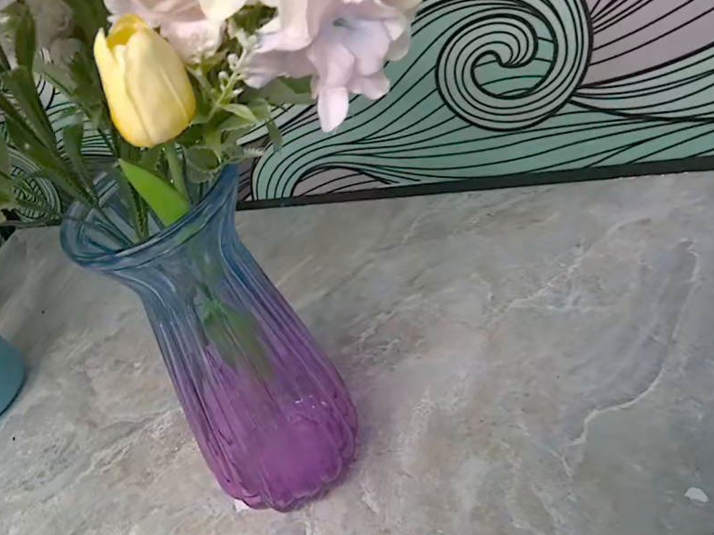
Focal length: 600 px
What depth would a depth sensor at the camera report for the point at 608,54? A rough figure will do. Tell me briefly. The point at 608,54 appears at a camera distance of 55 cm.
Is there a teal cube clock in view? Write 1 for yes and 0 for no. 0
